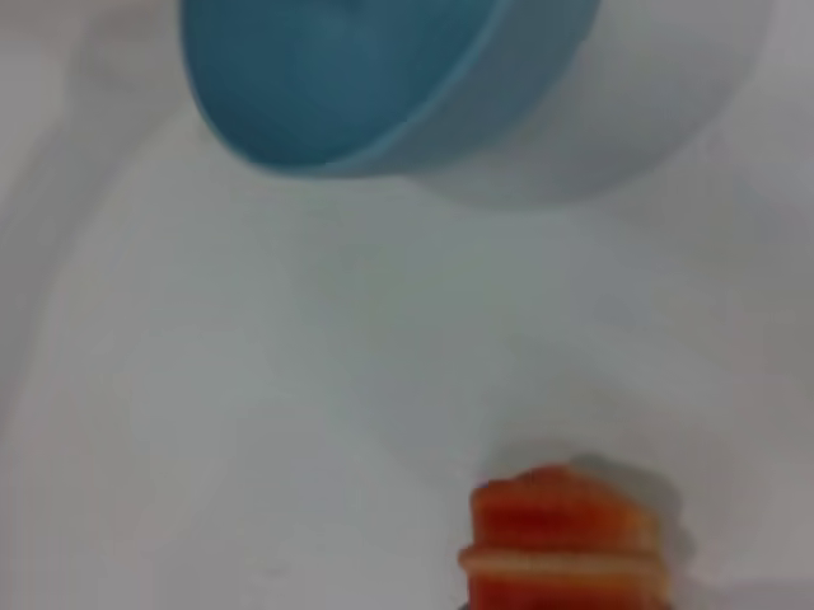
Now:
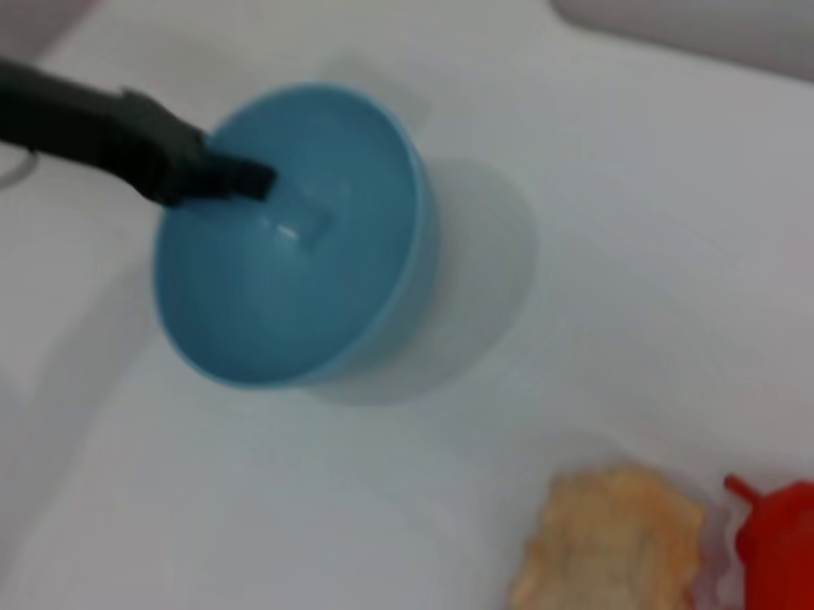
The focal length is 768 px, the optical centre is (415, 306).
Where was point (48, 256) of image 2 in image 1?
[9, 93]
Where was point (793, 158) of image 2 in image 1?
out of view
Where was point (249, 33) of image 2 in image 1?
out of view
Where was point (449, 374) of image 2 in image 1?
[531, 208]
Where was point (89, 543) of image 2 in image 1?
[100, 439]
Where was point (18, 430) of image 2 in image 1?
[1, 308]
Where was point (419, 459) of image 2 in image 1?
[498, 321]
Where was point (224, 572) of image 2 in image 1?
[264, 468]
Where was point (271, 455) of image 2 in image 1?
[307, 325]
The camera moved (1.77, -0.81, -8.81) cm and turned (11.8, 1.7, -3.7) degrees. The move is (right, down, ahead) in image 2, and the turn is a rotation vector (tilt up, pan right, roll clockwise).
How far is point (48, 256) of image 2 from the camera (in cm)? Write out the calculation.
In image 1: (9, 93)
Lens distortion: small
Corrected for the turn = (9, 93) rotated by (-11.8, -1.7, 3.7) degrees = (5, 229)
Shift in x = 5 - 48 = -43 px
Pixels from centre = 5 - 415 = -410 px
Depth = (focal length * move right - pixels from centre * move ahead) / shift = (768 * 1.77 - (-410) * (-8.81)) / (-43) = (1359.36 - 3612.1) / (-43) = -2252.74 / (-43) = 52.4 cm
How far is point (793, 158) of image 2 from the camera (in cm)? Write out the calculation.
In image 1: out of view, so can't triangulate
Depth by eye: about 36.5 cm
